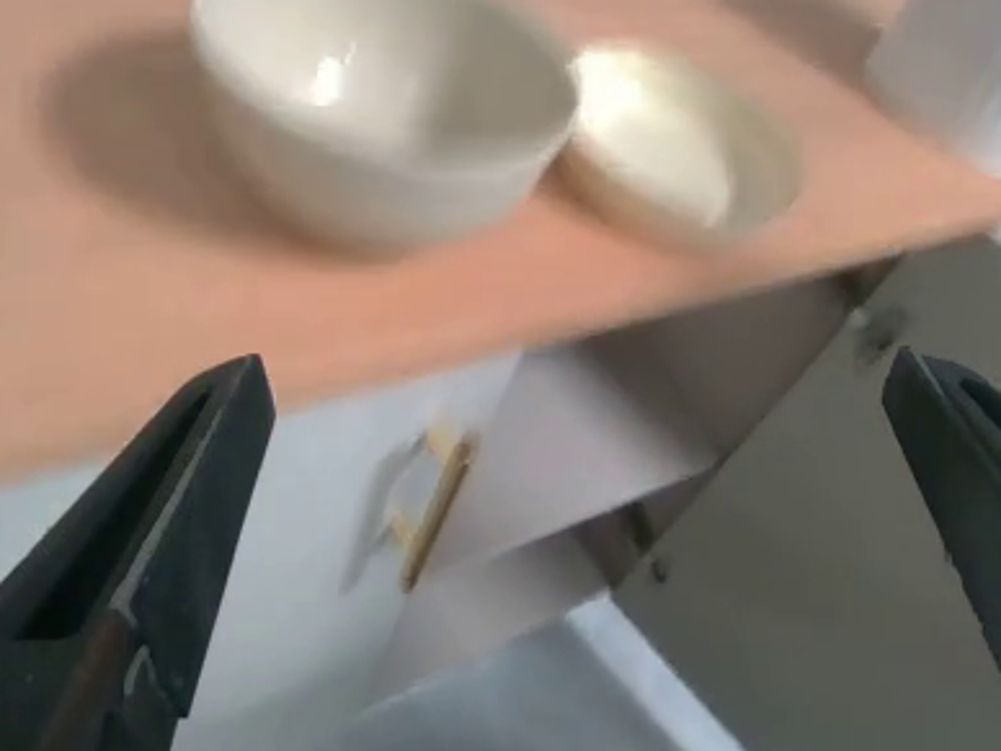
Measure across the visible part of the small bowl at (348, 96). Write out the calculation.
Actual size ≈ 12.9 cm
Edge pixels: (210, 76), (568, 128)
Size in pixels = √((568 − 210)² + (128 − 76)²) = 362 px
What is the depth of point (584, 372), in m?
0.861
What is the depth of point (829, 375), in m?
0.696
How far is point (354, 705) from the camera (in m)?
0.757
